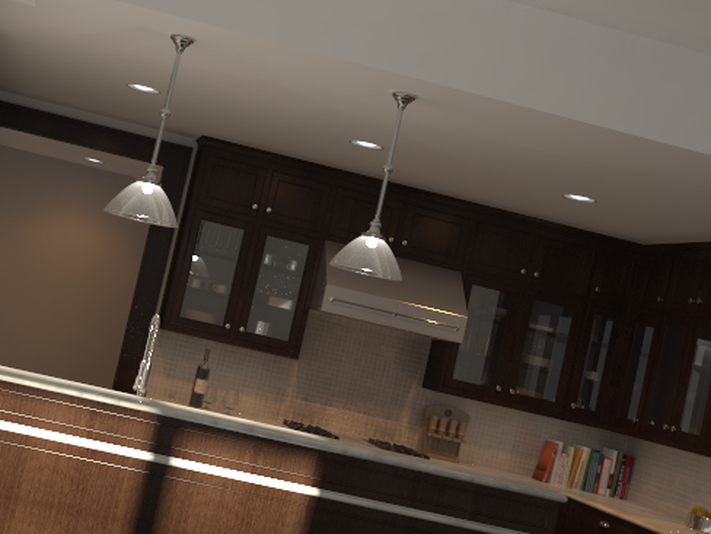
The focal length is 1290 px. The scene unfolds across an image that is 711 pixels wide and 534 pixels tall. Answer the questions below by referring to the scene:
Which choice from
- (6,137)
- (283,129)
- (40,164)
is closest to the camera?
(283,129)

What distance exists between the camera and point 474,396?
336 inches

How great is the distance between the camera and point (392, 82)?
537 cm

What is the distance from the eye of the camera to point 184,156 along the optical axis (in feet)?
27.4

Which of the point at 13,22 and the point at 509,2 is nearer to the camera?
the point at 509,2

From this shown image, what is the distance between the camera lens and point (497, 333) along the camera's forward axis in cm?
859

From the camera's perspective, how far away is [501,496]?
5.37 metres

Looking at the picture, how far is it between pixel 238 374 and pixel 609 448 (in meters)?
2.60

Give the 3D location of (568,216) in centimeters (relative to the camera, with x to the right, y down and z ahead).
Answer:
(132, -32, 826)

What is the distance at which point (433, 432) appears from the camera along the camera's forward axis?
8.65 meters

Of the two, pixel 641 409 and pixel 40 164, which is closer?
pixel 641 409

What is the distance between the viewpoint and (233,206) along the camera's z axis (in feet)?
26.7

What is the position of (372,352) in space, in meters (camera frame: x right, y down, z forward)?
(0.10, 0.57, 8.67)

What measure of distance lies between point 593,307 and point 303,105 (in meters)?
3.21

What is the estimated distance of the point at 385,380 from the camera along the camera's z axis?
28.5 feet

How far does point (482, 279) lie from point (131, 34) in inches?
147

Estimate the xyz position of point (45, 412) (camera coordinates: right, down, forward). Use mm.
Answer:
(-1197, 564, 4903)

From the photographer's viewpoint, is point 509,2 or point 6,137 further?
point 6,137

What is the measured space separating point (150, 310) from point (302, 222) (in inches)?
44.7

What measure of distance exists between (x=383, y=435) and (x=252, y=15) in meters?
4.25

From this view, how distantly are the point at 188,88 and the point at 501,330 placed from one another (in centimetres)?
306

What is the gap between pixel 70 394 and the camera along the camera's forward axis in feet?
16.1

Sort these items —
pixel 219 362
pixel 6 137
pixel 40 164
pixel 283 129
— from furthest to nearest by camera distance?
pixel 40 164
pixel 6 137
pixel 219 362
pixel 283 129
